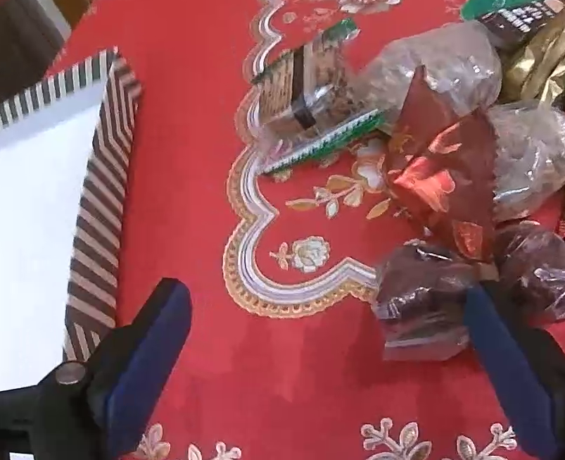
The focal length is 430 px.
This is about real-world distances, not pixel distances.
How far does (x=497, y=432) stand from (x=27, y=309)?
0.239 m

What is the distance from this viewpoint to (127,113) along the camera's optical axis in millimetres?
248

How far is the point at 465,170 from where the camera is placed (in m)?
0.128

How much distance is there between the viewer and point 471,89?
16.5 cm

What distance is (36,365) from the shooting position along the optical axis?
19.6 cm

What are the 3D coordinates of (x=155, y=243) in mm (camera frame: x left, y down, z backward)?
(64, 8, -212)

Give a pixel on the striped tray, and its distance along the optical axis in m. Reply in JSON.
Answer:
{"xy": [97, 206], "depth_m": 0.200}

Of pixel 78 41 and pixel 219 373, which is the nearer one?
pixel 219 373

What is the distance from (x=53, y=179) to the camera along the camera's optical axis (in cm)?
26.1

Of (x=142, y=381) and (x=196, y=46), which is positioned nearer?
(x=142, y=381)

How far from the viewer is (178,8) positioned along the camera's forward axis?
1.087ft

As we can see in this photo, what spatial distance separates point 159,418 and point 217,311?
0.055m

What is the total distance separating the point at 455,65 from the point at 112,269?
18.8 centimetres

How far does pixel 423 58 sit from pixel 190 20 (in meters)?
0.218

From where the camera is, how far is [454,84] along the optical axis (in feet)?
0.545

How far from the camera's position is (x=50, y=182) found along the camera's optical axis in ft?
0.855

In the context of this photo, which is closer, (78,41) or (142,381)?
(142,381)

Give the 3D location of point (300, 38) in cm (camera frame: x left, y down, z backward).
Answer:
(-1.0, -12.2, -25.8)
